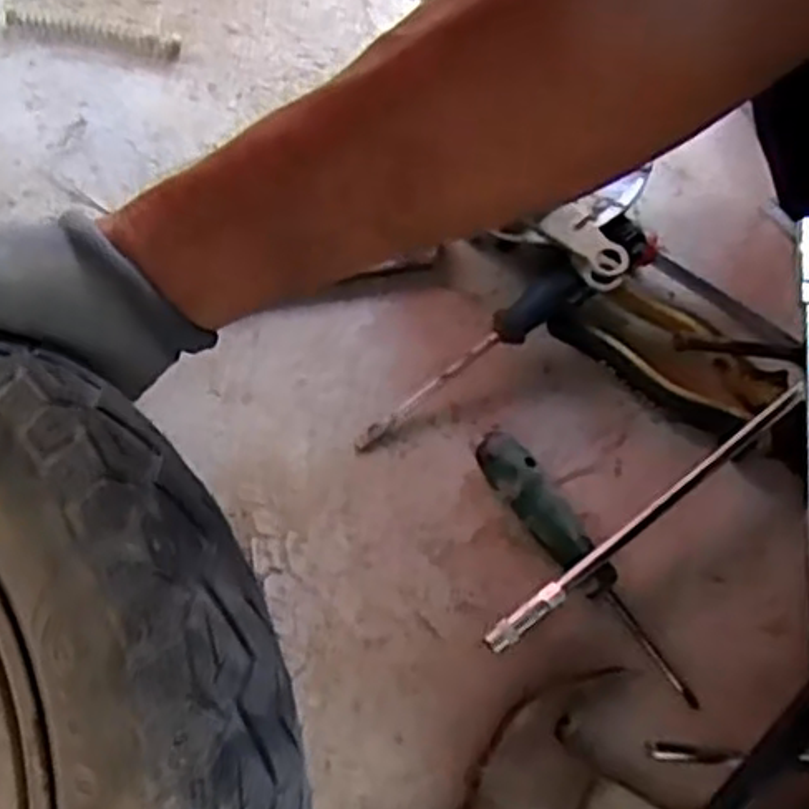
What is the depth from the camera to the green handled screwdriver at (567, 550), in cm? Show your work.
Edge pixels: (483, 436), (694, 708)
True size parallel to the image plane ≈ 18.0 cm
Size in the image = √((694 − 483)² + (708 − 436)²) = 344 px
Focal length ≈ 950 px
Depth = focal length × true size / size in the image = 950 × 18.0 / 344 = 49.7 cm
